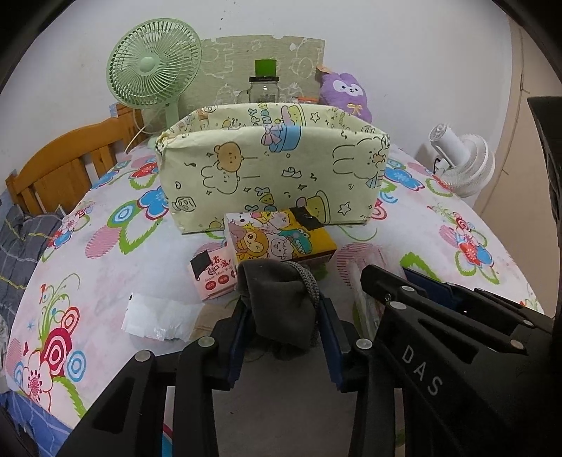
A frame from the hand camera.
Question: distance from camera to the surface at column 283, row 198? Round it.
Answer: 7 in

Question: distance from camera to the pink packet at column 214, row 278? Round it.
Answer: 6 in

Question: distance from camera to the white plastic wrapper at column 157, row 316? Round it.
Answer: 5 in

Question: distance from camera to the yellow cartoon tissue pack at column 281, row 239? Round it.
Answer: 6 in

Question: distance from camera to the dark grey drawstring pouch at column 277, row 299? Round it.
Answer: 4 in

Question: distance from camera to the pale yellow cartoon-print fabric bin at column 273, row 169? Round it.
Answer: 6 in

